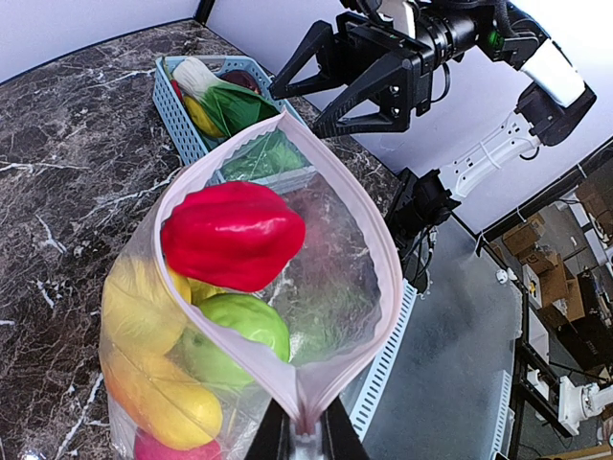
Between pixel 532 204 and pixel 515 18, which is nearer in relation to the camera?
pixel 515 18

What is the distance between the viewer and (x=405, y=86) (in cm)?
21.0

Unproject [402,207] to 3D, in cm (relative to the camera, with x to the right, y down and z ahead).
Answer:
(21.5, -4.9, 65.2)

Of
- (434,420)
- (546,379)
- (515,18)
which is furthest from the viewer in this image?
(546,379)

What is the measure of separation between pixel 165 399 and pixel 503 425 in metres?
0.723

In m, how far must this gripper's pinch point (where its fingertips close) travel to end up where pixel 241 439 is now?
0.112

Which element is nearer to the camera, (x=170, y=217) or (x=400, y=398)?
(x=170, y=217)

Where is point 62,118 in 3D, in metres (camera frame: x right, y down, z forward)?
(-0.381, -0.182, 0.415)

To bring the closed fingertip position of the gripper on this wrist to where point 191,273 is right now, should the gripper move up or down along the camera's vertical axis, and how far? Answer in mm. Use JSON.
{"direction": "up", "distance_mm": 27}

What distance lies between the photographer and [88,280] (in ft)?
1.108

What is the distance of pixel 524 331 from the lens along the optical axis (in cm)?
73.7

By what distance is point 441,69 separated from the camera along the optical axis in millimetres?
616

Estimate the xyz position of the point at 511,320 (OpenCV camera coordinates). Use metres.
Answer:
(0.579, 0.242, 0.739)

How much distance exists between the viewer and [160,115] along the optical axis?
516 mm

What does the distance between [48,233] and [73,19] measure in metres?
0.446

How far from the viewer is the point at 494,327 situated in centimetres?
68.1

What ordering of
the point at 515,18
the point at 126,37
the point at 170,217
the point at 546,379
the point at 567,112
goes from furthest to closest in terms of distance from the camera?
the point at 546,379 > the point at 126,37 > the point at 567,112 > the point at 515,18 > the point at 170,217

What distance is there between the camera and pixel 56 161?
0.381 metres

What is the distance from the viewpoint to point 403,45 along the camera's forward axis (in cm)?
20.8

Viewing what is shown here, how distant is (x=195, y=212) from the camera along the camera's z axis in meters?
0.191

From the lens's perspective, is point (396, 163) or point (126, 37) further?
point (396, 163)

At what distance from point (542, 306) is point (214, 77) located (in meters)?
3.391

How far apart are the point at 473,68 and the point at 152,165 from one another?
67.5cm

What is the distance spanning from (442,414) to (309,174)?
1.675 feet

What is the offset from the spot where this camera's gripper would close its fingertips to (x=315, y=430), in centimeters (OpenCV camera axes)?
(0.2, -0.3, -1.9)

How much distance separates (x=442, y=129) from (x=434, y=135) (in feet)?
0.084

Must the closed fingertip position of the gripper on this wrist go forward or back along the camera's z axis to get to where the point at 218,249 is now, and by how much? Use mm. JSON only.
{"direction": "forward", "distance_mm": 100}
